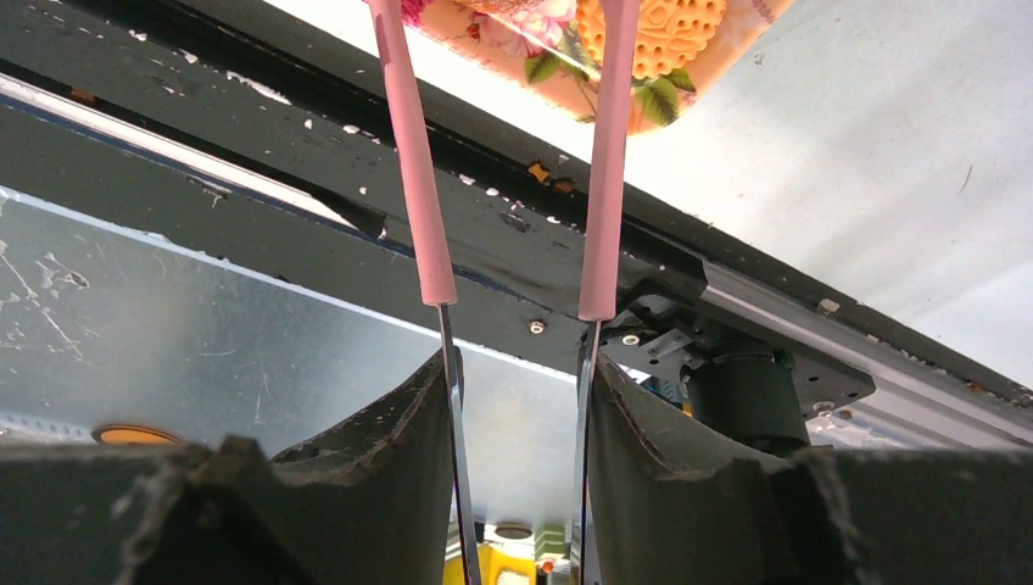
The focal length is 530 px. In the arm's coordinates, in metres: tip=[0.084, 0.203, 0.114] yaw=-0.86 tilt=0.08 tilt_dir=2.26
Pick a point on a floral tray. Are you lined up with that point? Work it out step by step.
Floral tray: pixel (532, 39)
Where the gripper would land: (539, 130)
Error right in the picture ≈ -0.002 m
Error up in the picture ≈ 0.040 m
Picture right, in the arm's axes = (cos(yaw), sin(yaw)) = (cos(-0.86), sin(-0.86)) = (0.652, -0.758)
Picture up, in the arm's axes = (-sin(yaw), cos(yaw)) = (0.758, 0.652)
Move = error right × picture right + error up × picture up = -0.002 × (0.652, -0.758) + 0.040 × (0.758, 0.652) = (0.029, 0.028) m
Goal = tip + move = (0.084, 0.203) + (0.029, 0.028) = (0.113, 0.231) m
Distance to move = √(0.029² + 0.028²) = 0.040 m
Lined up (within 0.02 m)? 0.040 ≥ 0.02, so no
